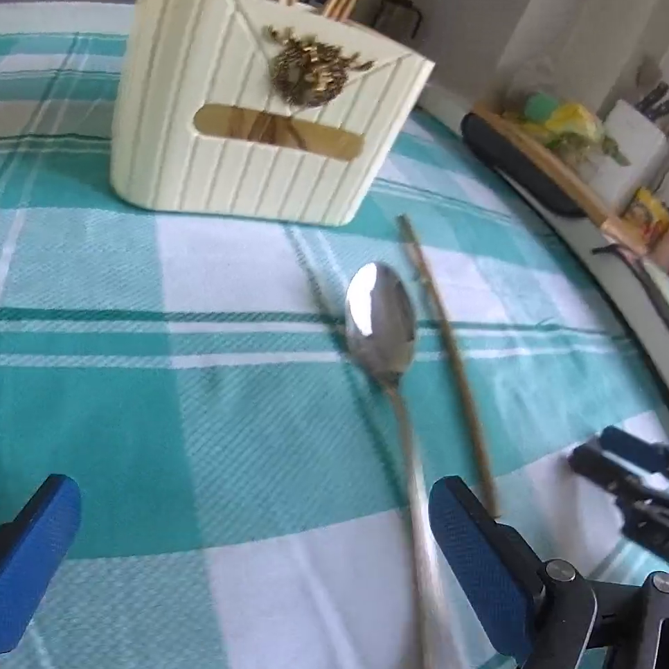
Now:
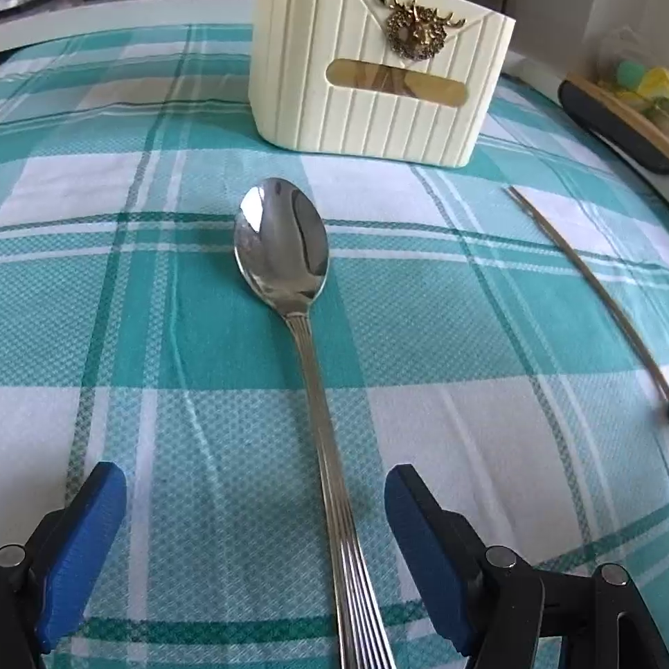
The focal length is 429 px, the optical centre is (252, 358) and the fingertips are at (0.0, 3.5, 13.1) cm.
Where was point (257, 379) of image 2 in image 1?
[82, 546]
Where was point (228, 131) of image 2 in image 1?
[78, 181]
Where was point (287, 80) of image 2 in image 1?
[145, 127]
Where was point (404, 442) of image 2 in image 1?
[248, 612]
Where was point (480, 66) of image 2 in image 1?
[382, 115]
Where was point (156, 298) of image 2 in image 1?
out of view
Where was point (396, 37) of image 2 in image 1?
[284, 78]
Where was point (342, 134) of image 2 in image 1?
[206, 192]
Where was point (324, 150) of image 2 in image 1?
[184, 209]
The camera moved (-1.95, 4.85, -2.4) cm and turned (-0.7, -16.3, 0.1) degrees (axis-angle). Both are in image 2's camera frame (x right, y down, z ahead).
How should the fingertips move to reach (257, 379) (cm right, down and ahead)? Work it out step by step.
Match in image 1: (82, 546)
Lens distortion: too large to triangulate
Estimated depth ~ 14.8 cm
Right of the camera = (x - centre x) * depth / focal length = (257 - 252) * 14.8 / 429 = 0.2 cm
Down from the camera = (y - centre y) * depth / focal length = (379 - 358) * 14.8 / 429 = 0.7 cm
From the fingertips = (right, down, depth) - fingertips = (0.2, 0.7, 14.8) - (0.0, 3.5, 13.1) = (0.2, -2.8, 1.7) cm
Would the fingertips close on that exact spot? no
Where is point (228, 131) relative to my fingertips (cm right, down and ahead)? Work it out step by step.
Match in image 1: (78, 181)
Lens distortion: too large to triangulate
Estimated depth ~ 26.4 cm
Right of the camera ~ -1.6 cm
Down from the camera ~ -15.6 cm
From the fingertips = (right, down, depth) - fingertips = (-1.6, -15.6, 26.4) - (0.0, 3.5, 13.1) = (-1.6, -19.1, 13.3) cm
Would the fingertips close on that exact spot? no
